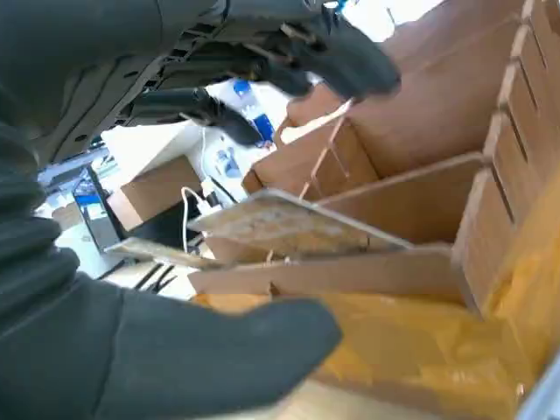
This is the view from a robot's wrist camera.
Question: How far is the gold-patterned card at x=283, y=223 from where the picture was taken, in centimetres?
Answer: It's 11.1 centimetres away.

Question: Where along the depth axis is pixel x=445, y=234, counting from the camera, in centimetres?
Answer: I'd estimate 13.4 centimetres.

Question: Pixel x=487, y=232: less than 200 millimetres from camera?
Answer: yes

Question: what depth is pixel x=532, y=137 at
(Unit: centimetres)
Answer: 12.5 centimetres or so.

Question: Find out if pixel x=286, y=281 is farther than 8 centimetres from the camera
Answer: yes

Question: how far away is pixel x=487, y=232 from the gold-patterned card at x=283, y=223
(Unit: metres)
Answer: Just about 0.057 metres.

